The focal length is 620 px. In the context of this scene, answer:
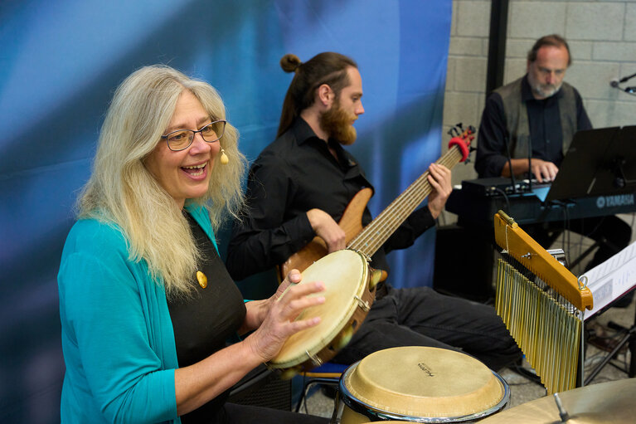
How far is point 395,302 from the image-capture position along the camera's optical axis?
2371 mm

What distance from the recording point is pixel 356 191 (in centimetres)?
249

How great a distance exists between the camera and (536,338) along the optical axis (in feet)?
4.41

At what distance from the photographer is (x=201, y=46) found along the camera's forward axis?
2086 mm

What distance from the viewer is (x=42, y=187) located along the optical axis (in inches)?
65.6

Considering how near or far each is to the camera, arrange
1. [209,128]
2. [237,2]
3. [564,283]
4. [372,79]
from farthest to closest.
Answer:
1. [372,79]
2. [237,2]
3. [209,128]
4. [564,283]

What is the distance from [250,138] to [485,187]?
1.16 metres

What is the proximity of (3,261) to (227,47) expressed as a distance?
3.42 feet

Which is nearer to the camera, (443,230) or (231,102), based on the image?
(231,102)

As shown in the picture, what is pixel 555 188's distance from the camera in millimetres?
2766

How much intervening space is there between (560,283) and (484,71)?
3.57 meters

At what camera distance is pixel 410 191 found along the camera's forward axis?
8.06 feet

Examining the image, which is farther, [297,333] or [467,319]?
[467,319]

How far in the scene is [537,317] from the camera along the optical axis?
1323 millimetres

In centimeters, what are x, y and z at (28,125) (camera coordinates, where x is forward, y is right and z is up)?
(160, -74, 22)

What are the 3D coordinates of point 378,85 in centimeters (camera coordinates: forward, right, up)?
(296, 29, 60)

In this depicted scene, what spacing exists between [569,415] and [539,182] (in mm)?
2134

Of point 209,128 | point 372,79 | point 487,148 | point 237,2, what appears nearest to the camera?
point 209,128

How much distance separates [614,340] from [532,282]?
8.24 ft

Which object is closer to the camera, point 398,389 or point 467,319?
point 398,389

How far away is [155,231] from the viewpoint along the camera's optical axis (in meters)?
1.35

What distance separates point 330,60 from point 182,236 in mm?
1245

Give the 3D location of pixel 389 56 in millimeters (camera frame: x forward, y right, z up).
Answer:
(2980, 342, 744)
